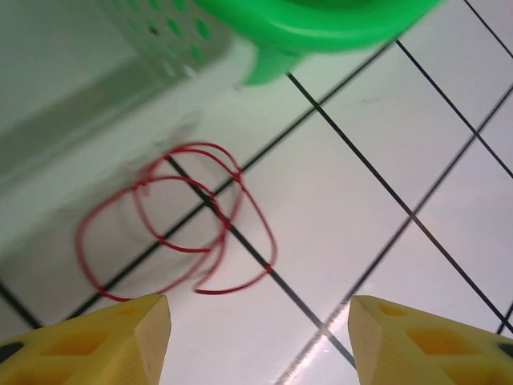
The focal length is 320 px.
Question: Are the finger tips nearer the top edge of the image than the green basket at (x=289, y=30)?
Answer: No.

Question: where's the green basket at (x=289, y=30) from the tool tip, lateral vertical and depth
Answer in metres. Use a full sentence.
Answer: Using the gripper's own axes, the move from the fingertips to the green basket is 0.010 meters to the right, 0.075 meters up and 0.046 meters forward.

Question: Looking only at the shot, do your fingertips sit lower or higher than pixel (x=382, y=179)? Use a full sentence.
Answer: In the shot, the fingertips appear lower than pixel (x=382, y=179).

